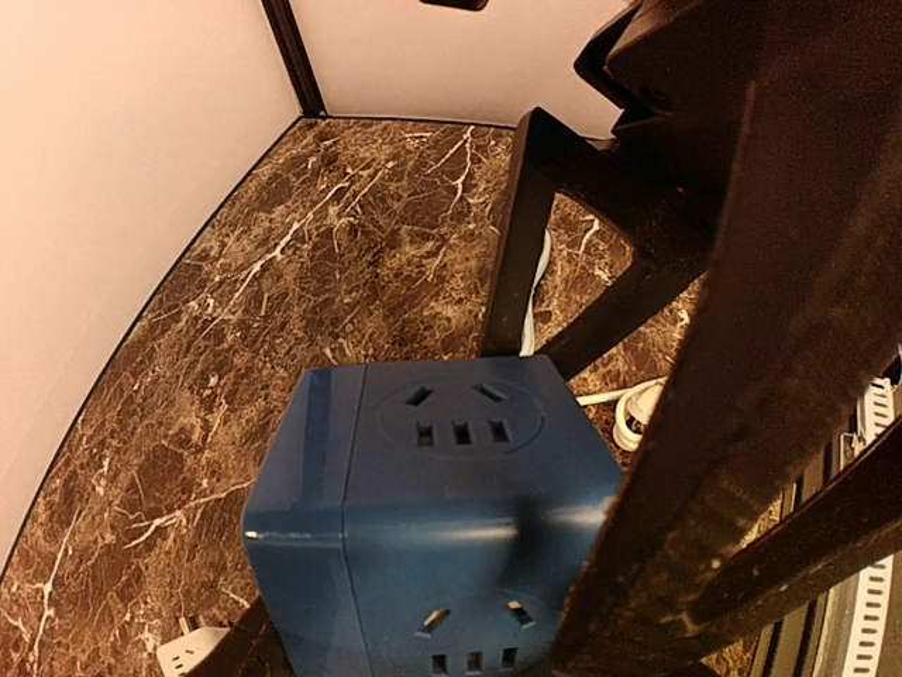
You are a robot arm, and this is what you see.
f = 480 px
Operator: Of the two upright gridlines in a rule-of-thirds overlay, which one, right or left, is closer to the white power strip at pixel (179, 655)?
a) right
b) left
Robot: b
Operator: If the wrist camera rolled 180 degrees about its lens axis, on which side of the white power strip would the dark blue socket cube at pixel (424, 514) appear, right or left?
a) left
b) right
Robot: a
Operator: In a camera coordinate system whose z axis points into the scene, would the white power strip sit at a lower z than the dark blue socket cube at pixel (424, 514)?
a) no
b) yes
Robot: a
